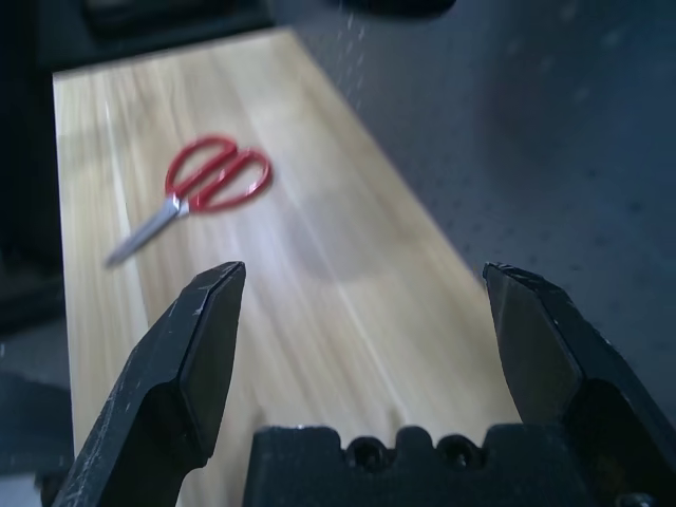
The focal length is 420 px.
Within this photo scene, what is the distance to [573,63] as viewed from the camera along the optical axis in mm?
184

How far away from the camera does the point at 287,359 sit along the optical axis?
0.278 meters

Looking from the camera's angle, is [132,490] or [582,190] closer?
[132,490]

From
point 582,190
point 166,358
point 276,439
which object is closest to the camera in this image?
point 276,439

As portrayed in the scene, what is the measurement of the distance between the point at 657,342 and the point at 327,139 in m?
0.313

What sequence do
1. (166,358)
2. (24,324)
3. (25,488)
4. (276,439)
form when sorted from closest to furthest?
1. (276,439)
2. (166,358)
3. (25,488)
4. (24,324)

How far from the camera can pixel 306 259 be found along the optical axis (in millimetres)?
329

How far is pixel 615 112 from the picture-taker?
0.173m

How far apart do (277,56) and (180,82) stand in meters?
0.119

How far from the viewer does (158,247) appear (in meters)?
0.336

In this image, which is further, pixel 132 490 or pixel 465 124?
pixel 465 124

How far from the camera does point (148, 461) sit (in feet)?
0.247

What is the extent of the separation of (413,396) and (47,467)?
373 millimetres

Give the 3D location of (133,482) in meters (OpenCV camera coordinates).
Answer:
(-0.033, 0.039, 0.070)

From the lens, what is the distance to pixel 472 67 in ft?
0.805

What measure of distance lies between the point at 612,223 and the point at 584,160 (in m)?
0.032

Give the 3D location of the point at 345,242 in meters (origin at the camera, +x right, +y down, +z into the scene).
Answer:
(0.011, -0.008, 0.339)

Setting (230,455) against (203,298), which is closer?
(203,298)

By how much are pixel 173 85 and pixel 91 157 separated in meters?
0.134

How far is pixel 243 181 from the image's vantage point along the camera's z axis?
0.383m

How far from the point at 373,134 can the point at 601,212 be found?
24.7 cm

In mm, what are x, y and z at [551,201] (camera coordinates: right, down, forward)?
(116, -27, 220)

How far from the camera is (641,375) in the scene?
7.82 inches
